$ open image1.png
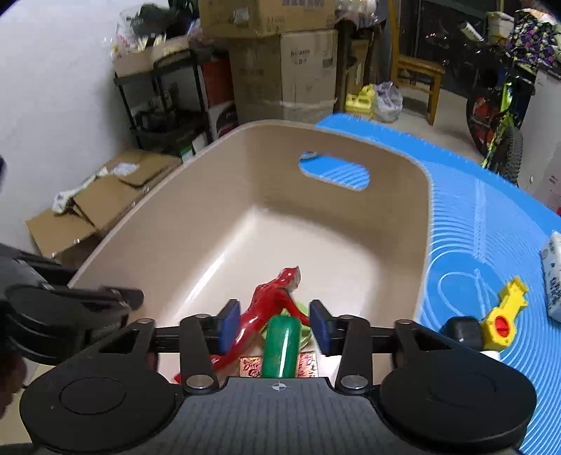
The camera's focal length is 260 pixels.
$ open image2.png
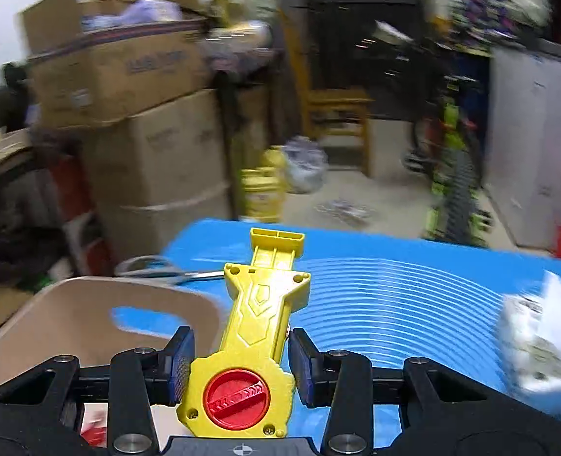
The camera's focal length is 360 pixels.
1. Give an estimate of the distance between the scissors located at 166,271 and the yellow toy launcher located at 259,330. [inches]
approximately 15.8 inches
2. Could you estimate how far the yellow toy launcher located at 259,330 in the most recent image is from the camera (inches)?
approximately 5.0 inches
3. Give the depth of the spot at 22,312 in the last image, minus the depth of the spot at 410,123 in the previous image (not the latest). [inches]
-47.8 inches
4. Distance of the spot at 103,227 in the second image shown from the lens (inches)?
approximately 41.6 inches
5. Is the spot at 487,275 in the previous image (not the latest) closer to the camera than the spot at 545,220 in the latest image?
yes
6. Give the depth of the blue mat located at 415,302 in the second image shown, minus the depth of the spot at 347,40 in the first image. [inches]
-17.2 inches
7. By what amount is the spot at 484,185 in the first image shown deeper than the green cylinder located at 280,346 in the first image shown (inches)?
approximately 7.9 inches
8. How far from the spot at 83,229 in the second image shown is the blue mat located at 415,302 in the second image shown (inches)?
approximately 39.5 inches
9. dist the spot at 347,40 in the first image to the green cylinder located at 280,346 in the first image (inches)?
approximately 48.9 inches
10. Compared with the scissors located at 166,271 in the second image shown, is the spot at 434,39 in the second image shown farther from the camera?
yes
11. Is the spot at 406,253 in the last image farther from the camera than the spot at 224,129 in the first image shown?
no
